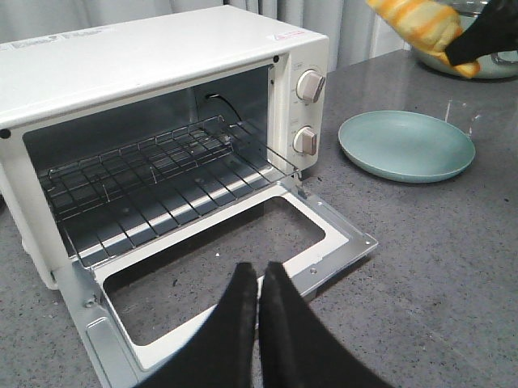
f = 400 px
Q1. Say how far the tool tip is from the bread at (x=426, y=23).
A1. Close to 40.8 centimeters.

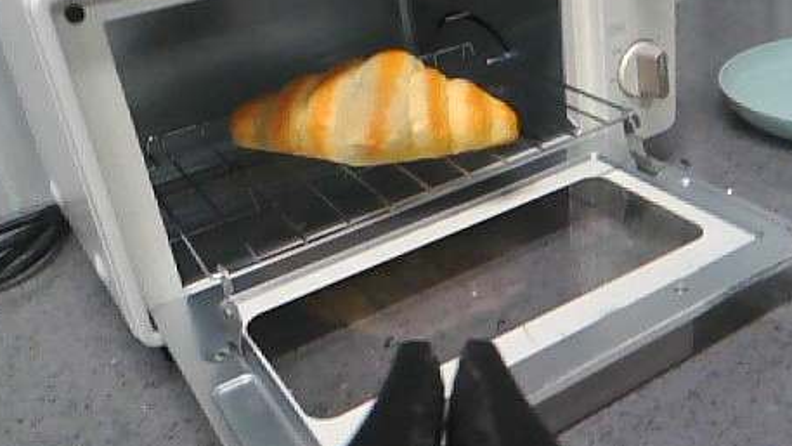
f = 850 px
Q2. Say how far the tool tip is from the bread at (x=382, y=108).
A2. Close to 31.5 centimeters.

